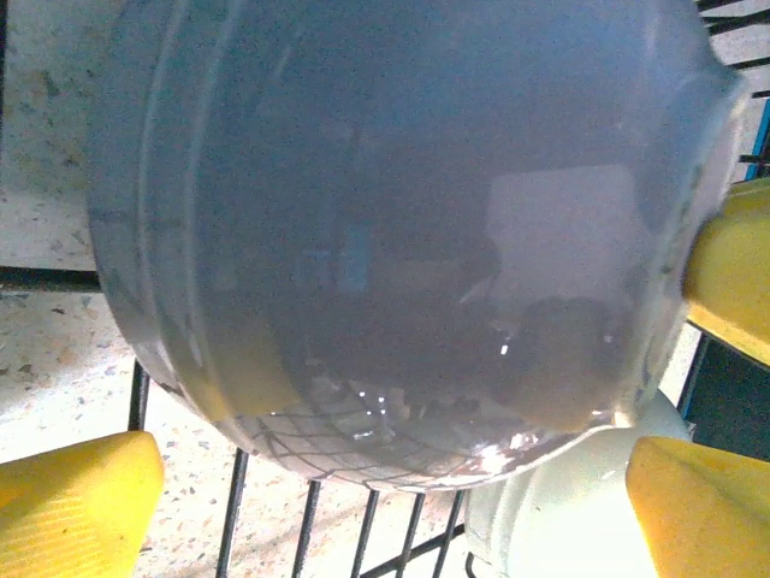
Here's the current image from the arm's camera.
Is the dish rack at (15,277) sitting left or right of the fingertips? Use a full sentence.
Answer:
To reach the dish rack, the hand has to go left.
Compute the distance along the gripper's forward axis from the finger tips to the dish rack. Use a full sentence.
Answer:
The approach-axis offset between the TCP and the dish rack is 1.8 cm.
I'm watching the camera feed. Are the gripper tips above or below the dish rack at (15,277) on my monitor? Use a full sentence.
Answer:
The gripper tips appear below the dish rack at (15,277) in the image.
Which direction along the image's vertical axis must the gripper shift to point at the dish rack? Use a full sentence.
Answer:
To be aimed dead at the dish rack, I should move in my camera view up.
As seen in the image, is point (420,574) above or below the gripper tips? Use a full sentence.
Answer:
Point (420,574) appears below the gripper tips in the image.
